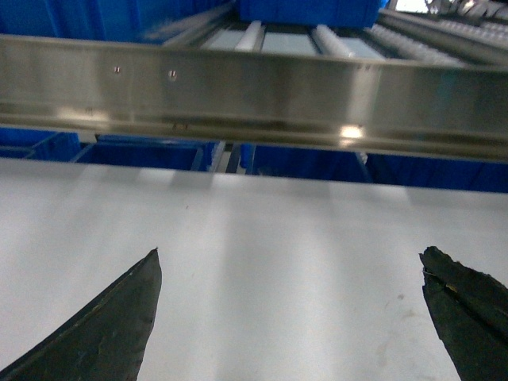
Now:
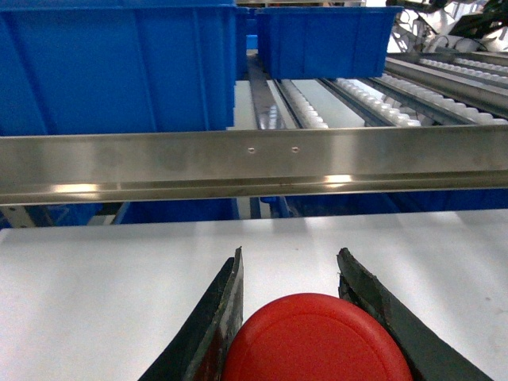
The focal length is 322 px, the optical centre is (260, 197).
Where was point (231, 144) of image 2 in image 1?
[87, 60]
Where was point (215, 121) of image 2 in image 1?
[69, 27]
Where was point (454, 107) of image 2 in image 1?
[433, 60]
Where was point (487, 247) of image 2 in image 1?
[428, 233]
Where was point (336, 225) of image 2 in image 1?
[248, 186]
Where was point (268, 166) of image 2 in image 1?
[141, 95]
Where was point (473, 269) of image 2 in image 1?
[398, 258]
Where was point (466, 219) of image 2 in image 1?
[416, 198]
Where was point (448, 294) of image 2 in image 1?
[352, 284]
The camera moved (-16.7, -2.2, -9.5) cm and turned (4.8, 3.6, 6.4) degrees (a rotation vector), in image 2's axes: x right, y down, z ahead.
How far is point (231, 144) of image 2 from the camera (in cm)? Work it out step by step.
In image 1: (87, 60)
Lens distortion: small
Without the rotation = (87, 60) rotated by (-4.8, -3.6, -6.4) degrees = (53, 107)
Shift in x = 53 - 231 = -178 px
Pixels from centre = 53 - 260 = -207 px
Depth = (focal length × move right - pixels from centre × move ahead) / shift = (322 × (-16.7) - (-207) × (-9.5)) / (-178) = (-5377.4 - 1966.5) / (-178) = -7343.9 / (-178) = 41.3 cm
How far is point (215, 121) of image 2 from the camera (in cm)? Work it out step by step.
In image 1: (69, 27)
Lens distortion: small
Without the rotation = (69, 27) rotated by (-4.8, -3.6, -6.4) degrees = (32, 77)
Shift in x = 32 - 215 = -183 px
Pixels from centre = 32 - 260 = -228 px
Depth = (focal length × move right - pixels from centre × move ahead) / shift = (322 × (-16.7) - (-228) × (-9.5)) / (-183) = (-5377.4 - 2166) / (-183) = -7543.4 / (-183) = 41.2 cm
